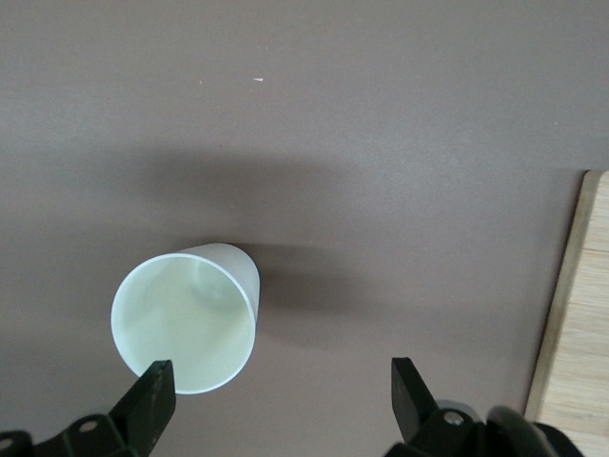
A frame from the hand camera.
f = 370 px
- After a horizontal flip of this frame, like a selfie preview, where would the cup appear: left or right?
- right
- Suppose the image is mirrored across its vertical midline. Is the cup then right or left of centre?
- right
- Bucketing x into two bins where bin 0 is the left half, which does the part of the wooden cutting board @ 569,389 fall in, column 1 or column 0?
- column 1
